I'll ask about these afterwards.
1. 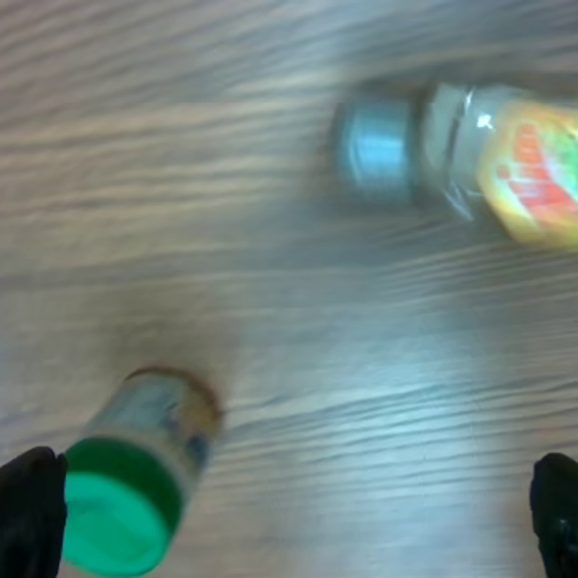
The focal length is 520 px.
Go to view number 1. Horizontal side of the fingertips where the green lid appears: left
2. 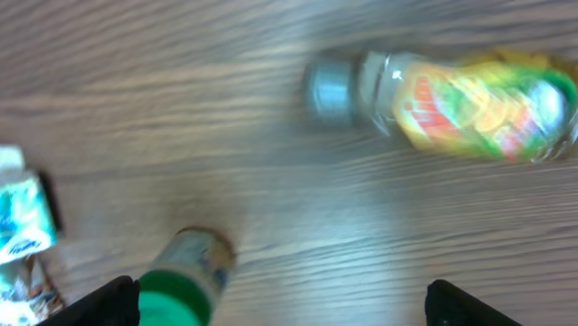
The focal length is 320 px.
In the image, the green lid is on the left.
